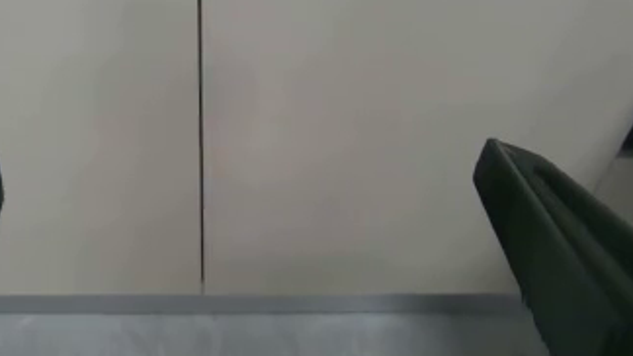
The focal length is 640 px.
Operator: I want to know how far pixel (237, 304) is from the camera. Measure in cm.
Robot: Approx. 86 cm.
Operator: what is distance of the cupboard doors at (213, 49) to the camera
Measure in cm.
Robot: Approx. 54 cm.
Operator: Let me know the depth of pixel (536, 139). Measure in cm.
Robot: Approx. 66 cm.
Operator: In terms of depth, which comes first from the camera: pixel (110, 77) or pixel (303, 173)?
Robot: Pixel (110, 77).
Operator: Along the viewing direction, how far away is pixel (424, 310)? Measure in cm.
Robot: Approx. 92 cm.
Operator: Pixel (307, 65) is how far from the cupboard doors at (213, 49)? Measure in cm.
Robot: Approx. 8 cm.
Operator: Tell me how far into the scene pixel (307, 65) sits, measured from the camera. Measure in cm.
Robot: Approx. 56 cm.
